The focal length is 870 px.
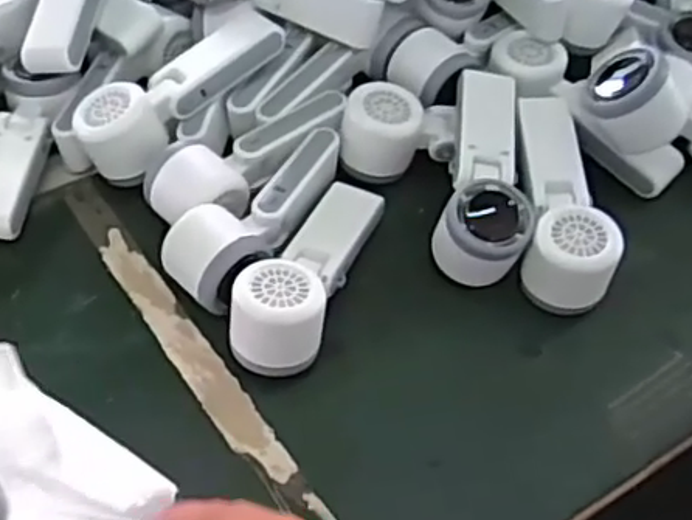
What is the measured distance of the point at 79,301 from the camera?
58.6 centimetres

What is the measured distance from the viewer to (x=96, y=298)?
0.588 m

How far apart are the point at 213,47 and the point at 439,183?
0.640 feet

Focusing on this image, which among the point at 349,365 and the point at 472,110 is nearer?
the point at 349,365

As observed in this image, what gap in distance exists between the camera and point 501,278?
2.019ft

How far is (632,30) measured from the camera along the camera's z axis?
2.387 ft

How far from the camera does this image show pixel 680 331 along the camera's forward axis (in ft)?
1.971

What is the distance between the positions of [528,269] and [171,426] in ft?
0.852

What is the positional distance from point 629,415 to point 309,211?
0.830 feet

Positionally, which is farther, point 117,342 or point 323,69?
point 323,69

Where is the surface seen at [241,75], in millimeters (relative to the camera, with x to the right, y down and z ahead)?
(-79, -136, 657)

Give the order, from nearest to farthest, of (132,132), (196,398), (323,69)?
(196,398)
(132,132)
(323,69)

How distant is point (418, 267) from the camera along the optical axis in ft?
2.021

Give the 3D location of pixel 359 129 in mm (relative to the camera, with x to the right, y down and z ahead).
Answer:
(9, -93, 644)

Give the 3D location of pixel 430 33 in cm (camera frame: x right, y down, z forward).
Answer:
(6.6, -17.8, 71.5)

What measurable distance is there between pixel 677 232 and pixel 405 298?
216 millimetres

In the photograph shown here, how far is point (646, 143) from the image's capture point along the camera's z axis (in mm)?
644

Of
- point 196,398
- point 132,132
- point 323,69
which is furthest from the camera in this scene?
point 323,69

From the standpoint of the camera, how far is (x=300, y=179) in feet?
2.006

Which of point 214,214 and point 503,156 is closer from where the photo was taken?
point 214,214

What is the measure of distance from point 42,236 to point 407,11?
0.333 m

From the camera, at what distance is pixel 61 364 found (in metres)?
0.551

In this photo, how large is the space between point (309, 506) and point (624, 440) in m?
0.199
